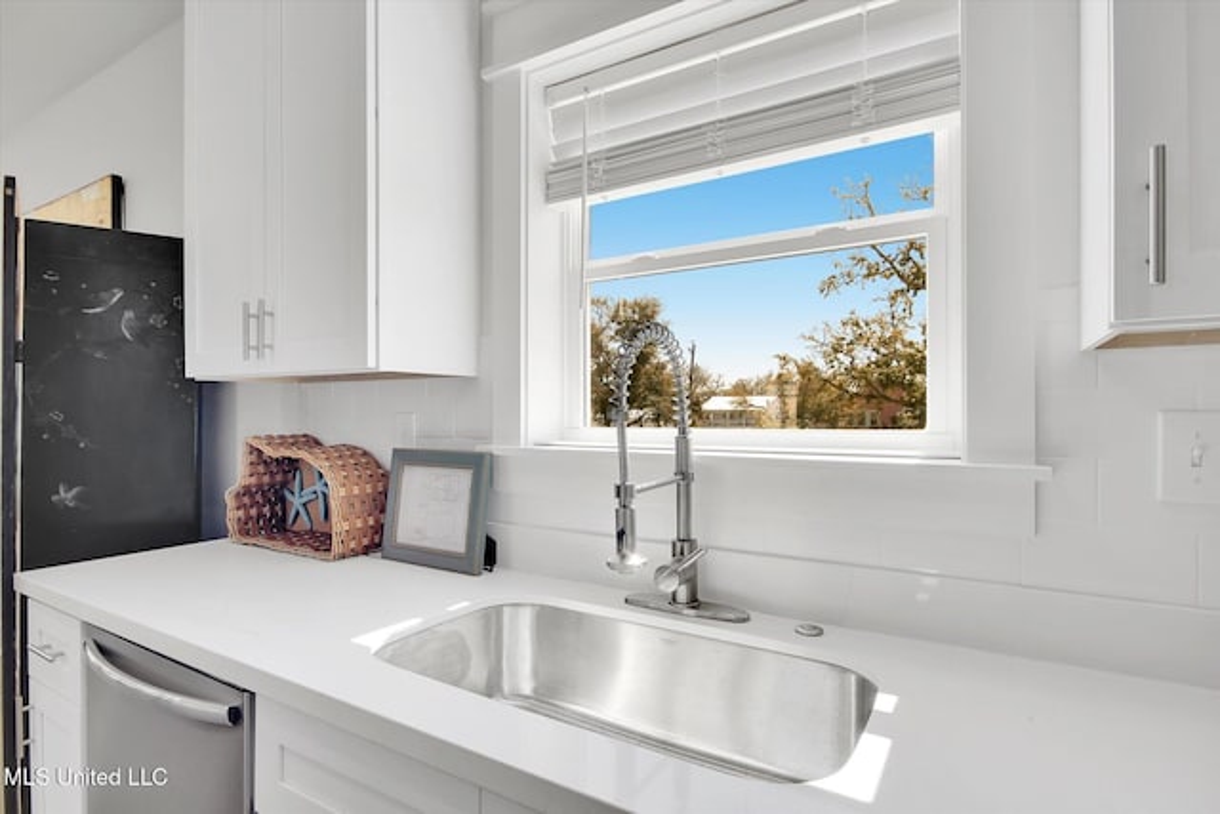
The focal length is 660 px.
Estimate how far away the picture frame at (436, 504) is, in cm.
163.6
